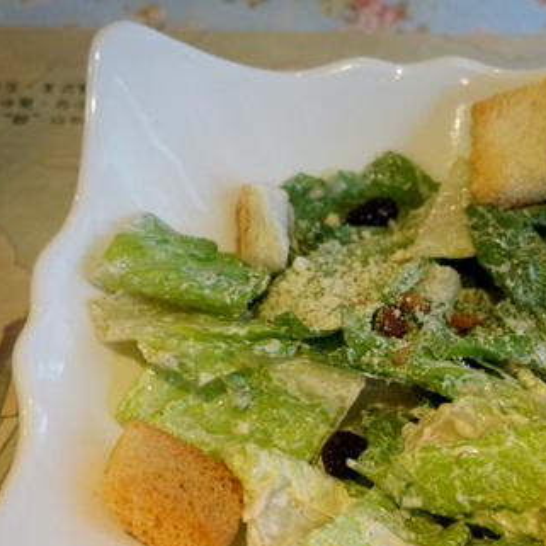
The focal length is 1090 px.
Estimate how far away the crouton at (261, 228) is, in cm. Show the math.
Endpoints: (267, 184), (260, 268)
Real size ≈ 2.4 cm
Size in the image = √((267 − 260)² + (268 − 184)²) = 84 px
Depth = focal length × real size ÷ size in the image = 1090 × 2.4 ÷ 84 = 31.1 cm
